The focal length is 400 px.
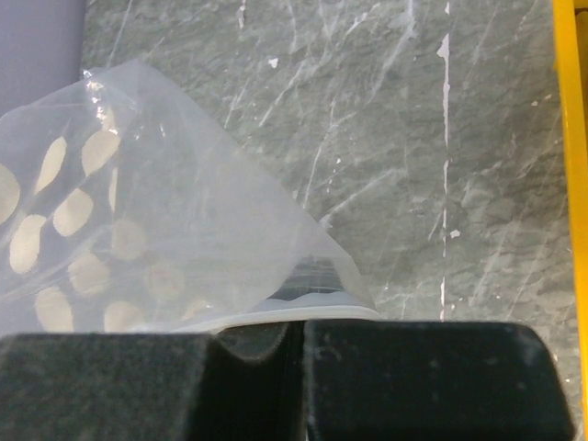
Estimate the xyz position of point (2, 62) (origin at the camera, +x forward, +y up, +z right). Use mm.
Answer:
(530, 197, -363)

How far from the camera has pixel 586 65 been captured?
0.276 meters

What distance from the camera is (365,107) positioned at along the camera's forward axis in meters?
0.373

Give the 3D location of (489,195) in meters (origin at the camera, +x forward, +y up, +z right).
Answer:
(0.313, 0.021, 0.160)

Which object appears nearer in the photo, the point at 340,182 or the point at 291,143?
the point at 340,182

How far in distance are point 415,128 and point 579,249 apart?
16.9 cm

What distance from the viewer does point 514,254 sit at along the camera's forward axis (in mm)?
300

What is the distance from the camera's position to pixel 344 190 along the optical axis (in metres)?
0.376

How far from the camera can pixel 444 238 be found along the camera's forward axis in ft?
1.076

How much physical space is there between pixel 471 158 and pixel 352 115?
0.392 ft

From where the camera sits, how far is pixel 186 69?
48.9cm

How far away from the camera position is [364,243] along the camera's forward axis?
1.190ft

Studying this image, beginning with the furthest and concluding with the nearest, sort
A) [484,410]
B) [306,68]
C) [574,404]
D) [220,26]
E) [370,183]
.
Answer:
[220,26], [306,68], [370,183], [574,404], [484,410]

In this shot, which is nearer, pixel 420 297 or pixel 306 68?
pixel 420 297

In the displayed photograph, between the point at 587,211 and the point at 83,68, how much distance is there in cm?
63.4

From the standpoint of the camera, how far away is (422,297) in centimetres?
33.4

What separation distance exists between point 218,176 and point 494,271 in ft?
0.937
